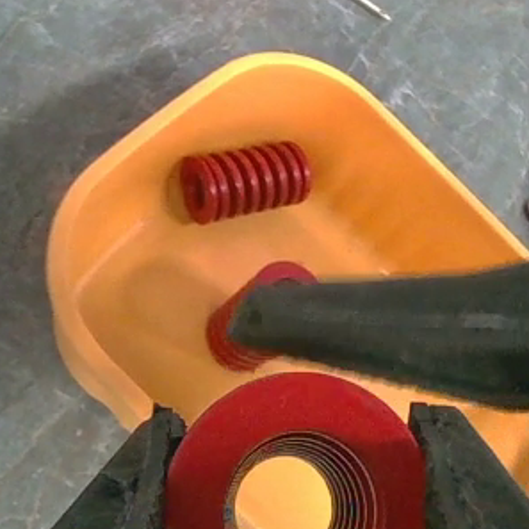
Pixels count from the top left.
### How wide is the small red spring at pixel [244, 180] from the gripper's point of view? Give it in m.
0.028 m

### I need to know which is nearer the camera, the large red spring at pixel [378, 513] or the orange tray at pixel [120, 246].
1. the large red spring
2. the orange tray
1.

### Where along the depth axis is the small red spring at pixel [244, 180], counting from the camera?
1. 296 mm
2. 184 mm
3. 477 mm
1.

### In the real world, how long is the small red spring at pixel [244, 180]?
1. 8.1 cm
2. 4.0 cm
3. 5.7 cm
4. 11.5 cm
3.

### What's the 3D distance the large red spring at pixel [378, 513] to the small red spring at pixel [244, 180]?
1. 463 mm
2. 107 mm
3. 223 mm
3.

